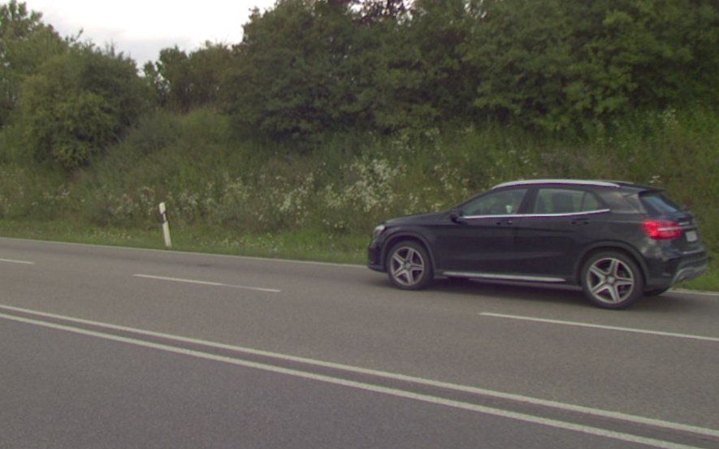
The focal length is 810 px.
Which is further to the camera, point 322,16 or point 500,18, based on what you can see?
point 322,16

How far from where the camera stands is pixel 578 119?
19451mm

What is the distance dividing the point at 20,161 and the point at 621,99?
2339 cm

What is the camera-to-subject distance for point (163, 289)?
37.2 ft

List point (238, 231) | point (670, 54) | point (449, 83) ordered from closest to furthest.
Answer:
point (670, 54) → point (238, 231) → point (449, 83)

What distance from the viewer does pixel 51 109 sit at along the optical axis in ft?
92.9

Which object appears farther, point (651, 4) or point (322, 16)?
point (322, 16)

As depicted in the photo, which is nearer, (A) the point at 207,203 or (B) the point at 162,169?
(A) the point at 207,203

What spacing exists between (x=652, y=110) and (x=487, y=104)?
138 inches

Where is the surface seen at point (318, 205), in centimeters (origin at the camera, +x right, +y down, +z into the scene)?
(-108, -47, 2018)

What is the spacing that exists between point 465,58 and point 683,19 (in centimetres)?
489

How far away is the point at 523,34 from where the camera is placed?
61.8 ft

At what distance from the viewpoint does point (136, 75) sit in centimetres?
3147

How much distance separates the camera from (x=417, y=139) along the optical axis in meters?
21.8

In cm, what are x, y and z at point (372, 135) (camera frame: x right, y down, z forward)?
(30, -233, 2190)

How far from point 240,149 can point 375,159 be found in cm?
544

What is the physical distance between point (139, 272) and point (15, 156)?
21.2 metres

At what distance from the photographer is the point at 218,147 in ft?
85.2

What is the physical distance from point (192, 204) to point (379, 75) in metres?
6.30

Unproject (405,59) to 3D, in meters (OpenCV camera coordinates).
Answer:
(1.17, -4.22, 21.49)

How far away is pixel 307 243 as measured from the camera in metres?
18.9

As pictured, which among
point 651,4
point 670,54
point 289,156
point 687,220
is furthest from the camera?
point 289,156

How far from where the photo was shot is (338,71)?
22.1m
